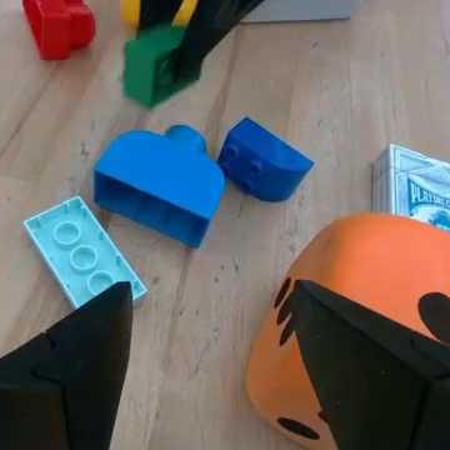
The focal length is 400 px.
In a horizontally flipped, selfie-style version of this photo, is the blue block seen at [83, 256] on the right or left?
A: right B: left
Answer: A
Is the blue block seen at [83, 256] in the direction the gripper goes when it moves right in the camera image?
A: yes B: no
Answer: B
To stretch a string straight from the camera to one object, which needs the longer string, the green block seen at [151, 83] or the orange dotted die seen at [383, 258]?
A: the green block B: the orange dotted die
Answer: A
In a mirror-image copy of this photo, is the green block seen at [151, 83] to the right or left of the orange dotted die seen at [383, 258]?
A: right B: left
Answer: A
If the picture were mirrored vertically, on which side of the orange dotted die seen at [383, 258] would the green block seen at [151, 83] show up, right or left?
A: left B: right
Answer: A
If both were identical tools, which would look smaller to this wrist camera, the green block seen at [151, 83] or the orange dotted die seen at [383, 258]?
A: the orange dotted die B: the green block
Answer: B
